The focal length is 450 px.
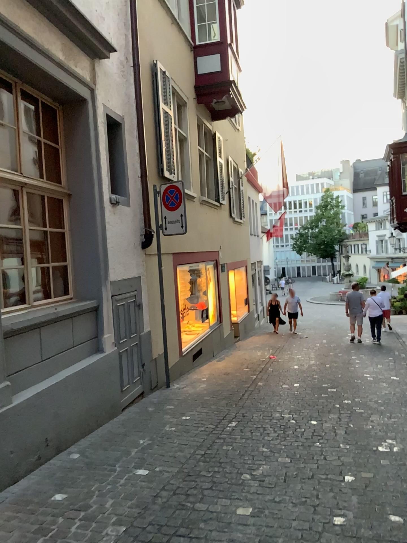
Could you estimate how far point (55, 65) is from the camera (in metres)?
4.42

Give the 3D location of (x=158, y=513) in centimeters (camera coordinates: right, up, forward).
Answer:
(-29, -165, 302)

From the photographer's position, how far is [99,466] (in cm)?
381

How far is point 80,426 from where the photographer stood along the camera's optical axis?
4.53m

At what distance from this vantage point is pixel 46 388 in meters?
3.97

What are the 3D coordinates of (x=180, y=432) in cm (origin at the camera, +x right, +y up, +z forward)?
(-23, -172, 466)

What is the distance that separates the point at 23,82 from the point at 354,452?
15.5 feet

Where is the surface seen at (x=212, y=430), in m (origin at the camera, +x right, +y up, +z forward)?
(0.10, -1.71, 4.69)

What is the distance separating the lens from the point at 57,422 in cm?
410

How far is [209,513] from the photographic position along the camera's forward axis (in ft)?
9.82

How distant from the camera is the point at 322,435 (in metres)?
4.44

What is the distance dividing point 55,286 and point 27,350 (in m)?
1.16

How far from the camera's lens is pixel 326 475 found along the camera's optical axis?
11.5 ft

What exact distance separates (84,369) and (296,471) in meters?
2.31

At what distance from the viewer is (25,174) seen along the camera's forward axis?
15.4 feet
